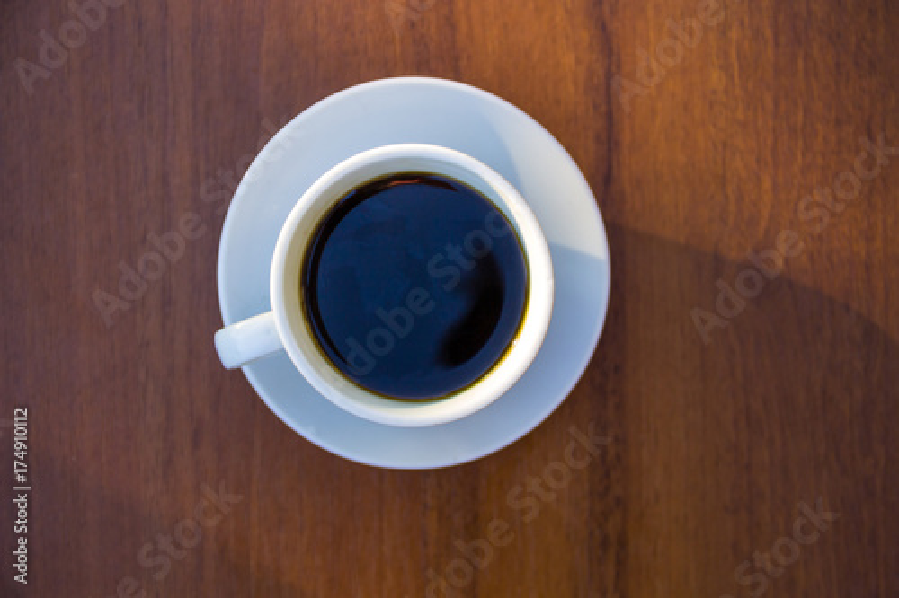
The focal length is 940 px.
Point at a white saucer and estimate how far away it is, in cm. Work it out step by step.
Location: (480, 142)
Opposite edges: (329, 99), (524, 433)
Size in pixels = sqrt((524 - 329)^2 + (433 - 99)^2) = 387 px
True size: about 14.1 cm
Distance from the camera = focal length * true size / size in pixels = 940 * 14.1 / 387 = 34.2 cm
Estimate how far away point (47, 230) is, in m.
0.385
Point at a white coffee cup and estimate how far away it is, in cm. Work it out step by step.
Location: (299, 331)
Opposite edges: (216, 345), (543, 241)
Size in pixels = sqrt((543 - 216)^2 + (345 - 241)^2) = 343 px
True size: about 11.4 cm
Distance from the camera = focal length * true size / size in pixels = 940 * 11.4 / 343 = 31.2 cm
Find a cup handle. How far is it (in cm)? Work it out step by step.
Location: (249, 340)
Opposite edges: (218, 352), (275, 327)
Size in pixels = sqrt((275 - 218)^2 + (352 - 327)^2) = 62 px
True size: about 2.1 cm
Distance from the camera = focal length * true size / size in pixels = 940 * 2.1 / 62 = 31.8 cm
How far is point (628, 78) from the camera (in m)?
0.377
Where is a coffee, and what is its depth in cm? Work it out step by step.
Location: (414, 286)
Opposite edges: (391, 395), (437, 176)
Size in pixels = sqrt((437 - 391)^2 + (395 - 176)^2) = 224 px
True size: about 8.3 cm
Distance from the camera = focal length * true size / size in pixels = 940 * 8.3 / 224 = 34.8 cm
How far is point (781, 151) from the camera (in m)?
0.382
